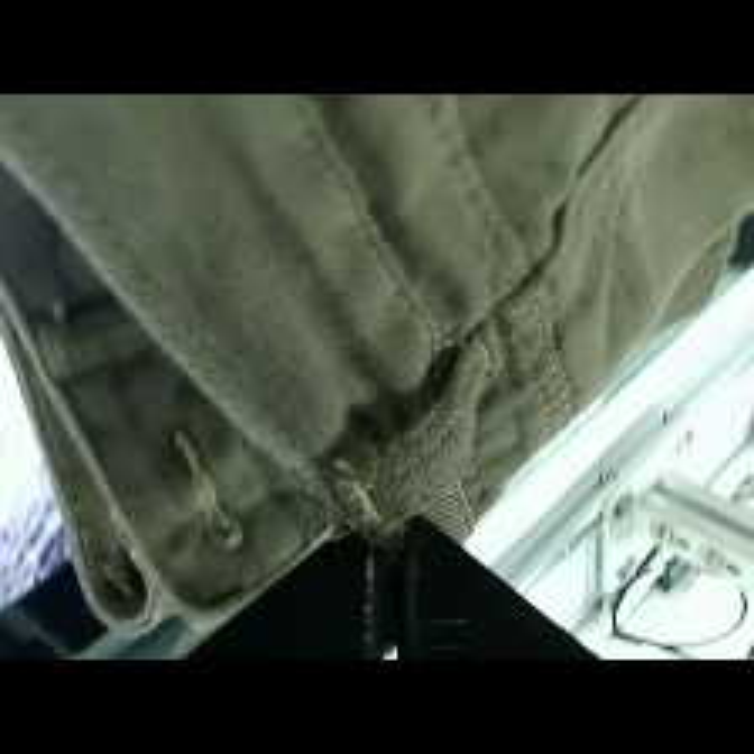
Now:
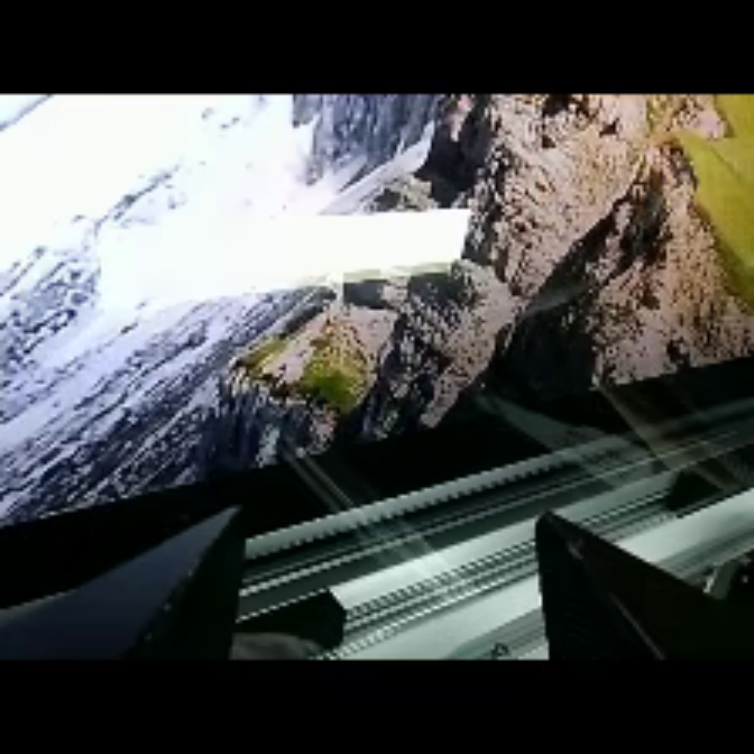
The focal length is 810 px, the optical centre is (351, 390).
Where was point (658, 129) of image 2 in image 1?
out of view
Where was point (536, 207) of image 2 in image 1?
out of view
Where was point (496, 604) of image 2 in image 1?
[596, 431]
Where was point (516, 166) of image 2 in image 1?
out of view
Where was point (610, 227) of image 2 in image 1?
out of view
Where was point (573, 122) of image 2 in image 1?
out of view
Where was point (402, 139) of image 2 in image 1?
out of view
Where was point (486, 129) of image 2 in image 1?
out of view
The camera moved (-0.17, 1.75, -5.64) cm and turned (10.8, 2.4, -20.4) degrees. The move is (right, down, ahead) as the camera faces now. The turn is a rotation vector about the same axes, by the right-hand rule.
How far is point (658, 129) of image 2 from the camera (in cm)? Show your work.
Same point in image 1: out of view, so can't triangulate
Depth by eye ≈ 42.6 cm
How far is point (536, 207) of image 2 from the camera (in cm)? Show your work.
Same point in image 1: out of view, so can't triangulate
Depth by eye ≈ 40.1 cm
